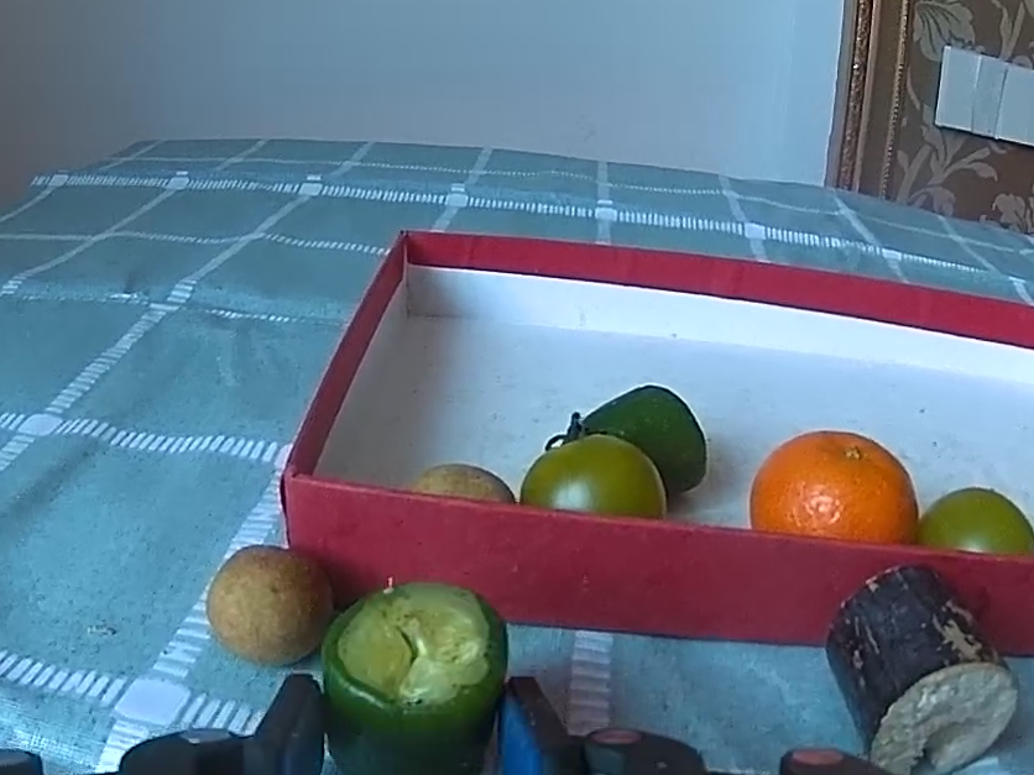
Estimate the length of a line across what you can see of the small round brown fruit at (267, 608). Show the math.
True size ≈ 2.5 cm
Edge pixels: (249, 663), (287, 549)
Apparent size = √((287 - 249)² + (663 - 549)²) = 120 px
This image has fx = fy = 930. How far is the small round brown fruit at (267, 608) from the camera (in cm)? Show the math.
Distance from the camera = focal length · true size / apparent size = 930 · 2.5 / 120 = 19.4 cm
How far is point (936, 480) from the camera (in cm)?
27.2
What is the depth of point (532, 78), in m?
0.84
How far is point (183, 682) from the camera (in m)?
0.19
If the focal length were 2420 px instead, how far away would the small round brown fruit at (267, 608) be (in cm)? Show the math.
Distance from the camera = focal length · true size / apparent size = 2420 · 2.5 / 120 = 50.4 cm
